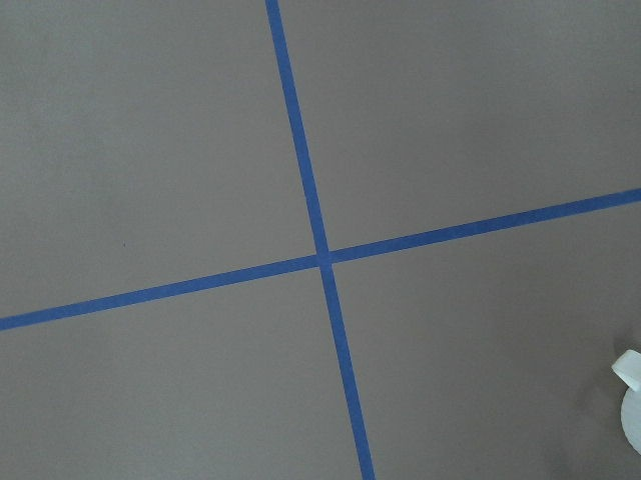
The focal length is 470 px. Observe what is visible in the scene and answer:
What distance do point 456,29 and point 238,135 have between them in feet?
0.629

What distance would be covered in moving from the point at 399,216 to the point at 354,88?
109 mm

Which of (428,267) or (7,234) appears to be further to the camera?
(7,234)

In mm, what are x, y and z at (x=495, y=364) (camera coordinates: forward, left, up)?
(360, -134, -94)

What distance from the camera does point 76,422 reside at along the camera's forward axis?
0.381 m

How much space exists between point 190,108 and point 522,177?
270mm

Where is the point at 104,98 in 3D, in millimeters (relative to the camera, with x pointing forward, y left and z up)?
(385, 179, 120)

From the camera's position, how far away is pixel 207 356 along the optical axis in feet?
1.229

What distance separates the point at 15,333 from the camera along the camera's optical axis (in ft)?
1.266

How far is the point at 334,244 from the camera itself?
14.57 inches

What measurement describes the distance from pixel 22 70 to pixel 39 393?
0.271 m

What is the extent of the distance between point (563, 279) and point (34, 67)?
463 mm

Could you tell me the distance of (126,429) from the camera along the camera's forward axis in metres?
0.378

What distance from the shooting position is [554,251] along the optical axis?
358 mm

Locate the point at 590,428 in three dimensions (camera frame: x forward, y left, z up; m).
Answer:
(0.353, -0.205, -0.142)

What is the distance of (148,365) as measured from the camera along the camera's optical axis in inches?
14.87

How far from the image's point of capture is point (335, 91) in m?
0.373

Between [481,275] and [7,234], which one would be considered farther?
[7,234]

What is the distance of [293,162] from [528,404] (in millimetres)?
262

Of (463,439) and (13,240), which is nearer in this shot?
(463,439)

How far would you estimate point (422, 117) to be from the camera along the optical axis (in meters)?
0.368
